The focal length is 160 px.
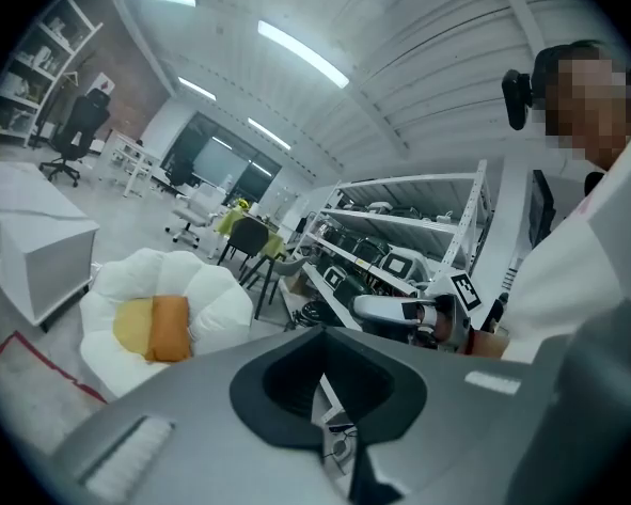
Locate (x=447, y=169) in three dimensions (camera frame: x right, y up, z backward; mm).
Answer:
(1670, 1062, -1534)

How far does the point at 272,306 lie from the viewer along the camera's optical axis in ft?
6.200

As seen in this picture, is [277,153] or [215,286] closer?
[215,286]

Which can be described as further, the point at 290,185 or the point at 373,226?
the point at 290,185

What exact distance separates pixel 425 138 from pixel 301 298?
9.043ft

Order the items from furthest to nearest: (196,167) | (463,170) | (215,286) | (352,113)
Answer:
(196,167)
(352,113)
(463,170)
(215,286)

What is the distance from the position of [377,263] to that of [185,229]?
2.456m

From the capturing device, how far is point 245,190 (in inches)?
192.80

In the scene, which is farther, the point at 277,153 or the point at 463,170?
the point at 277,153

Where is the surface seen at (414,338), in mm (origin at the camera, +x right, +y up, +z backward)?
(134, -119, -181)

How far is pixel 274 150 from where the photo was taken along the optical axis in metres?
4.729

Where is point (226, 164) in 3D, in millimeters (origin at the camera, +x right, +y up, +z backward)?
(-2882, 2817, -4468)

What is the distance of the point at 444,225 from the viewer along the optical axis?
0.797m

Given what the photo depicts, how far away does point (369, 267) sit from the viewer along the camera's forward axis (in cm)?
111.6

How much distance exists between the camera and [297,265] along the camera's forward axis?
1566 millimetres

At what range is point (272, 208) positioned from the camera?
487.6cm

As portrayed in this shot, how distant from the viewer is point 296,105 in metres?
2.302

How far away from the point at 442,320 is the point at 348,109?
9.288 feet

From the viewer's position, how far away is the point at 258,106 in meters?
2.664

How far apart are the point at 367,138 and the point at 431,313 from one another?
2984 mm

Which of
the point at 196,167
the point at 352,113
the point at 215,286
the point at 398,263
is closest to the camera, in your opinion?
the point at 215,286

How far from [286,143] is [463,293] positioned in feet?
13.654

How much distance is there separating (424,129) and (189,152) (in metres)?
6.080
